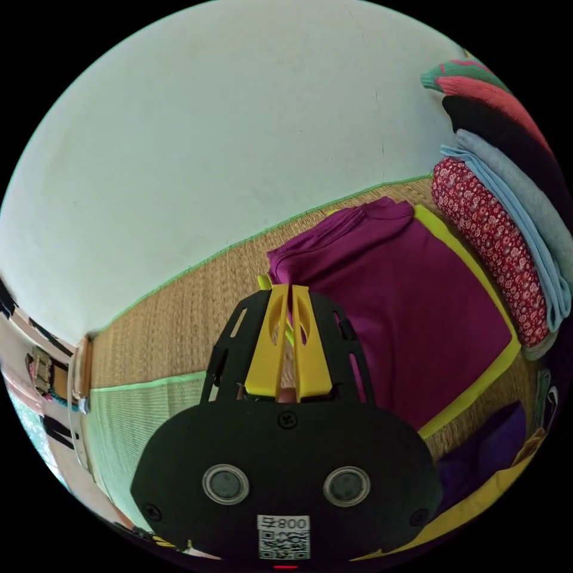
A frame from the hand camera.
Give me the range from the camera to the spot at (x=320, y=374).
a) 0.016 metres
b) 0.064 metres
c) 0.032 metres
b) 0.064 metres
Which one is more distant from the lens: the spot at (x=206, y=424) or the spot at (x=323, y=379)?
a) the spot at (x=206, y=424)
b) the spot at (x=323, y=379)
b) the spot at (x=323, y=379)
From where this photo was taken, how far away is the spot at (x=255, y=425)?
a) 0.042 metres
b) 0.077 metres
a) 0.042 metres
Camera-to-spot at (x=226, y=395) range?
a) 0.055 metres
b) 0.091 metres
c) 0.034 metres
a) 0.055 metres
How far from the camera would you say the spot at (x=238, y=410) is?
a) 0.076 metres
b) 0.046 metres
b) 0.046 metres
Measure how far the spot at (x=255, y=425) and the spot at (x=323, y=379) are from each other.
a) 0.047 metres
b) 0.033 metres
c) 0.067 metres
b) 0.033 metres
